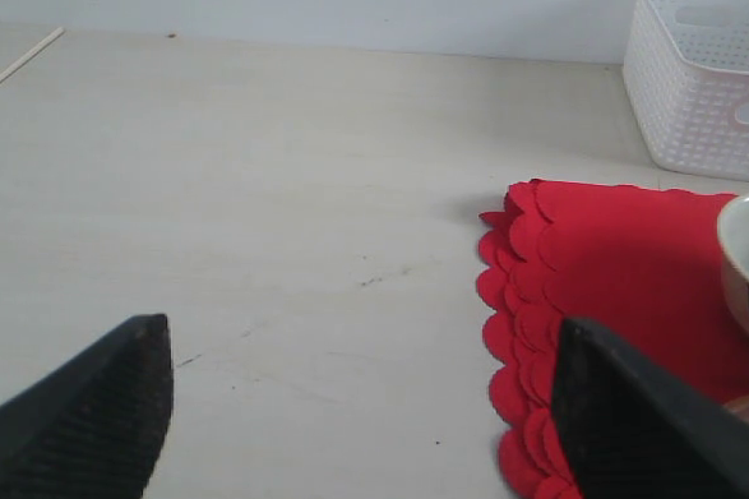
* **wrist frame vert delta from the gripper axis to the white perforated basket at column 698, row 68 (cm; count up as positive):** 0.5
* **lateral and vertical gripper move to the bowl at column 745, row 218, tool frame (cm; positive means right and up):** (19.5, -5.5)
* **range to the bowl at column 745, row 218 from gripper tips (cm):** 28.5
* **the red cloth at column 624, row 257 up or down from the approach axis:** down
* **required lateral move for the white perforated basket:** right
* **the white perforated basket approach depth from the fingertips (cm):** 30.3
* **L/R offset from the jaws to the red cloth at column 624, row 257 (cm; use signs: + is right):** 14.3
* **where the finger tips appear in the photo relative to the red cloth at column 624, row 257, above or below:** below
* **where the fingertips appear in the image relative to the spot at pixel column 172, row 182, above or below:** below
